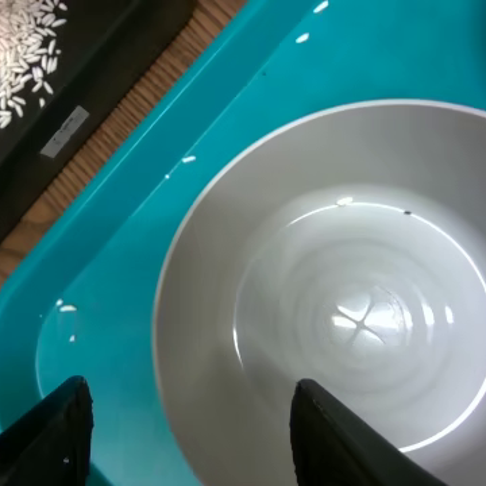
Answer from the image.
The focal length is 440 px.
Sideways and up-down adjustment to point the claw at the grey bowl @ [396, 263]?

right by 71 millimetres, then up by 2 millimetres

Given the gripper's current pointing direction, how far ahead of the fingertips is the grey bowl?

62 millimetres

